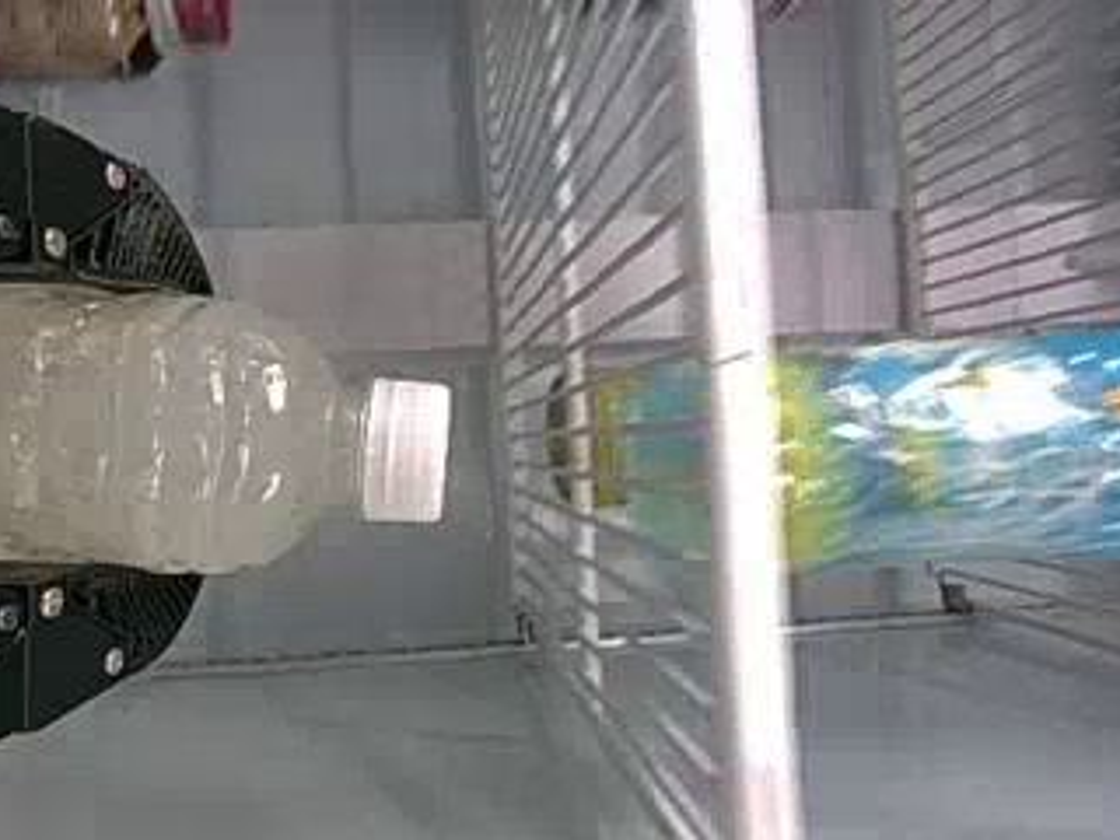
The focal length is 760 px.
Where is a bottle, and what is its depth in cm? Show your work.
Location: (85, 428)
Opposite edges: (129, 560), (141, 294)
Apparent size = √((141 - 129)² + (560 - 294)²) = 266 px
Real size ≈ 5.2 cm
Depth = focal length × real size / apparent size = 760 × 5.2 / 266 = 14.9 cm
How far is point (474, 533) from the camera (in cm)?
51.1
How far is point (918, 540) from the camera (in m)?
0.203
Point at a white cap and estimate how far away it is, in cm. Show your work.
Location: (404, 439)
Opposite edges: (400, 518), (410, 382)
Apparent size = √((410 - 400)² + (518 - 382)²) = 136 px
Real size ≈ 2.9 cm
Depth = focal length × real size / apparent size = 760 × 2.9 / 136 = 16.2 cm
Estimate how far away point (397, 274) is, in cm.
49.0
